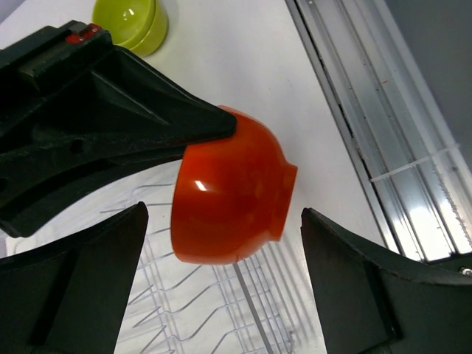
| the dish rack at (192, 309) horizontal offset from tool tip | left 5.5 cm |
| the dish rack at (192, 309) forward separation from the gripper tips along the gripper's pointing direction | 3.6 cm |
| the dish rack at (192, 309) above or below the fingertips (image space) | below |
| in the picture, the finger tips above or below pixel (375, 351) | above |
